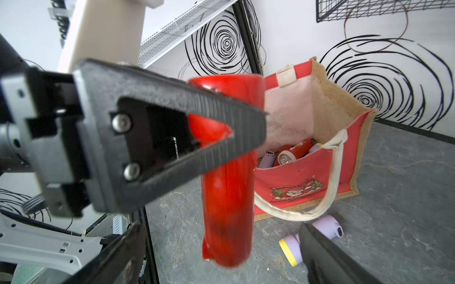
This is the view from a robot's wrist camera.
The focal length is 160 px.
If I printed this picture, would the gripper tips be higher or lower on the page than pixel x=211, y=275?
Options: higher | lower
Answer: higher
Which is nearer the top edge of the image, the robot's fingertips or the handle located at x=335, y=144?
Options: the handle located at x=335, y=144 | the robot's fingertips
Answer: the handle located at x=335, y=144
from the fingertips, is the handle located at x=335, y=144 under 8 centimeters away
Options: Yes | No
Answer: No
